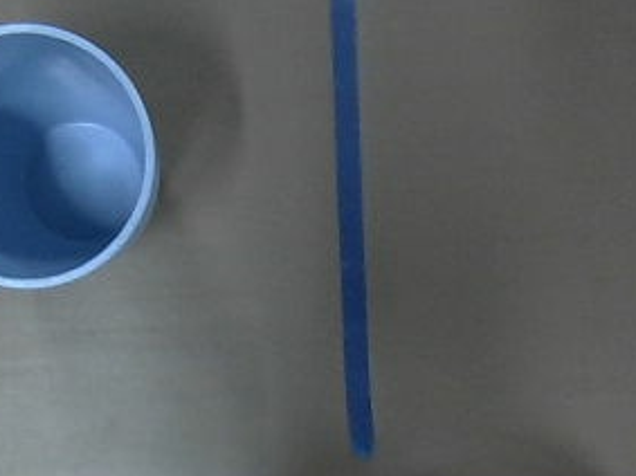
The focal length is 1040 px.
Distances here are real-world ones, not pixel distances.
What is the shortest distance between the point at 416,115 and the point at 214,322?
116 millimetres

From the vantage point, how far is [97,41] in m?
0.42

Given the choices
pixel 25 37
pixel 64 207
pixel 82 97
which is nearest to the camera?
pixel 25 37

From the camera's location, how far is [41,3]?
1.373 ft

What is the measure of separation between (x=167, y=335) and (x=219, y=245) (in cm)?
4.2

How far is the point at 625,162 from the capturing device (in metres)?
0.43

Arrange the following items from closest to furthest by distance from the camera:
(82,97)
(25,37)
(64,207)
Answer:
(25,37), (82,97), (64,207)

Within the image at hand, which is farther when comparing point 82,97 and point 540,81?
point 540,81

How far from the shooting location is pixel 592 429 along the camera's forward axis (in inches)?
16.88

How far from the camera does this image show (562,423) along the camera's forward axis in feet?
1.40

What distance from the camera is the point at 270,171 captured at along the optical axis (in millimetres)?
423

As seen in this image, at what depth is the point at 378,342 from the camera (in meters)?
0.42

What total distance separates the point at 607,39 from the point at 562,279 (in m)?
0.10

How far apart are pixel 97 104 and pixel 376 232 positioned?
0.12 metres

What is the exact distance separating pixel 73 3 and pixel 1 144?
0.228 feet

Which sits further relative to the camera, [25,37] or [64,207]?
[64,207]

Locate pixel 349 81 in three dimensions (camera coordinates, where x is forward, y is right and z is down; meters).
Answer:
(0.425, 0.012, -0.062)

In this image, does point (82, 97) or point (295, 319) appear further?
point (295, 319)

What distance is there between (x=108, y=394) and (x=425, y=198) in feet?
0.50

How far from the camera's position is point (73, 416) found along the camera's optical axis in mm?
418

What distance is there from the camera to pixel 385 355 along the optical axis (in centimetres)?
42.5

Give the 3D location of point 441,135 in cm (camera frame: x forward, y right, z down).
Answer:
(42.6, 4.9, -4.0)

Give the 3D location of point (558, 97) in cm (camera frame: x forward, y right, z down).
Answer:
(42.9, 9.5, -5.5)
